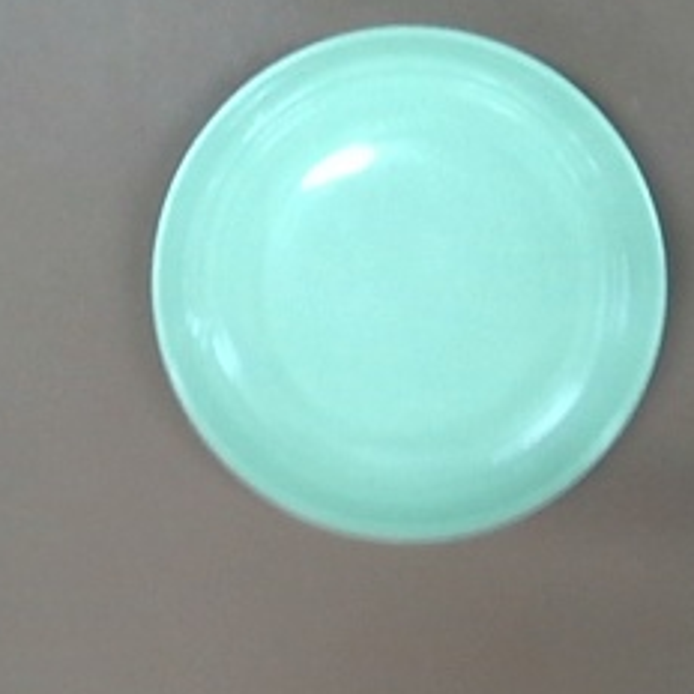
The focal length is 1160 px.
Prompt: Give me the range from the camera to the plate at (414, 270). Roughly is fine.
Response: Somewhere near 469mm.

Prompt: the plate at (414, 270), width
Roughly is fine.
Response: Just about 198mm.

